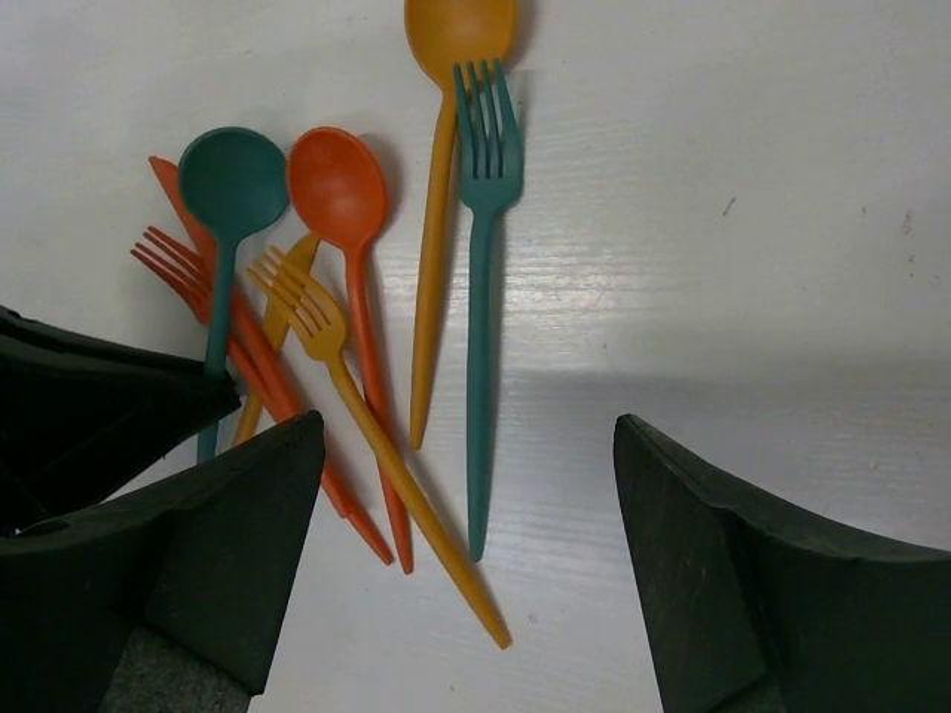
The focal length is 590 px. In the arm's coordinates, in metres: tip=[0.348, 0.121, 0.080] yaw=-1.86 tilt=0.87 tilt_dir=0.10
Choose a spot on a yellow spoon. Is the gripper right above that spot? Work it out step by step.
Yellow spoon: at (448, 30)
Going straight down, the gripper lands at: (547, 393)
Offset right in the picture ≈ -0.033 m
Offset up in the picture ≈ 0.125 m
Picture right, in the arm's axes = (cos(yaw), sin(yaw)) = (cos(-1.86), sin(-1.86)) = (-0.285, -0.958)
Picture up, in the arm's axes = (-sin(yaw), cos(yaw)) = (0.958, -0.285)
Move = offset right × picture right + offset up × picture up = -0.033 × (-0.285, -0.958) + 0.125 × (0.958, -0.285) = (0.129, -0.004) m
New position = tip + move = (0.348, 0.121) + (0.129, -0.004) = (0.477, 0.117) m
Length of the move = √(0.129² + (-0.004)²) = 0.129 m
Lined up (within 0.02 m)? 0.129 ≥ 0.02, so no
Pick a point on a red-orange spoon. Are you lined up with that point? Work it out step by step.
Red-orange spoon: at (335, 177)
Going straight down, the gripper lands at: (547, 393)
Offset right in the picture ≈ -0.079 m
Offset up in the picture ≈ 0.079 m
Picture right, in the arm's axes = (cos(yaw), sin(yaw)) = (cos(-1.86), sin(-1.86)) = (-0.285, -0.958)
Picture up, in the arm's axes = (-sin(yaw), cos(yaw)) = (0.958, -0.285)
Move = offset right × picture right + offset up × picture up = -0.079 × (-0.285, -0.958) + 0.079 × (0.958, -0.285) = (0.098, 0.053) m
New position = tip + move = (0.348, 0.121) + (0.098, 0.053) = (0.446, 0.174) m
Length of the move = √(0.098² + 0.053²) = 0.111 m
Lined up (within 0.02 m)? 0.111 ≥ 0.02, so no
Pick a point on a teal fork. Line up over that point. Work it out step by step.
Teal fork: at (491, 155)
Going straight down, the gripper lands at: (547, 393)
Offset right in the picture ≈ -0.019 m
Offset up in the picture ≈ 0.083 m
Picture right, in the arm's axes = (cos(yaw), sin(yaw)) = (cos(-1.86), sin(-1.86)) = (-0.285, -0.958)
Picture up, in the arm's axes = (-sin(yaw), cos(yaw)) = (0.958, -0.285)
Move = offset right × picture right + offset up × picture up = -0.019 × (-0.285, -0.958) + 0.083 × (0.958, -0.285) = (0.085, -0.005) m
New position = tip + move = (0.348, 0.121) + (0.085, -0.005) = (0.433, 0.116) m
Length of the move = √(0.085² + (-0.005)²) = 0.085 m
Lined up before the move (within 0.02 m)? 0.085 ≥ 0.02, so no
